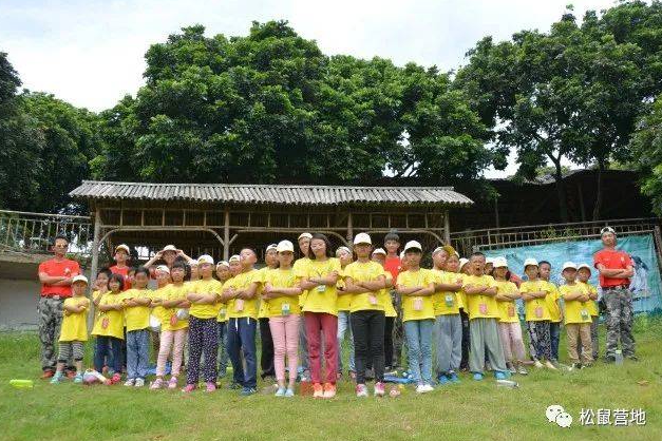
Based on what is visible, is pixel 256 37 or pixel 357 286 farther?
pixel 256 37

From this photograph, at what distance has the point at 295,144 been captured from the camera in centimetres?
1744

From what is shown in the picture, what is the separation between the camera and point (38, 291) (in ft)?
53.6

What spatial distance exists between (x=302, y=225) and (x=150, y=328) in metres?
7.32

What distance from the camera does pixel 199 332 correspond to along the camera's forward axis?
683cm

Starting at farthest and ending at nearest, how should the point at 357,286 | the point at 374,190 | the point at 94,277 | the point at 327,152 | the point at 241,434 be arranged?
the point at 327,152, the point at 374,190, the point at 94,277, the point at 357,286, the point at 241,434

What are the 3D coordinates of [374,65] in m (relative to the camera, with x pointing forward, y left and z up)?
(20.89, -1.51, 5.40)

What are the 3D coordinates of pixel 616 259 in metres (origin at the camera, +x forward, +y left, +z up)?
(8.03, -3.83, -0.52)

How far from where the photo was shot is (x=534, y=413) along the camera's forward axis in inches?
200

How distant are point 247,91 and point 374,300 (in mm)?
12474

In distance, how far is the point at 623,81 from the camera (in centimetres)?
1771

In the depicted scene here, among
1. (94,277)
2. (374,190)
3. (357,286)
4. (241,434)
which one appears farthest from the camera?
(374,190)

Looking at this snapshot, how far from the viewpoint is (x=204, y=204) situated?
44.6 feet

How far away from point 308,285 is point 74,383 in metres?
3.32

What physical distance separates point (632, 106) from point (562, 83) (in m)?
2.13

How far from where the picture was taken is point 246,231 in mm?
13732

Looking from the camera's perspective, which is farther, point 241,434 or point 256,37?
point 256,37

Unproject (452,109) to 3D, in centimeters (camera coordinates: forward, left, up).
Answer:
(1886, -382, 351)

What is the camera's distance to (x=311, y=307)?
6080mm

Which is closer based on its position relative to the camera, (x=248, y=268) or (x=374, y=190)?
(x=248, y=268)

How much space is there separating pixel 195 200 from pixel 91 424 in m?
8.59

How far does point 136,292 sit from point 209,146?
9.15 metres

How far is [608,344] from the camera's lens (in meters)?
7.91
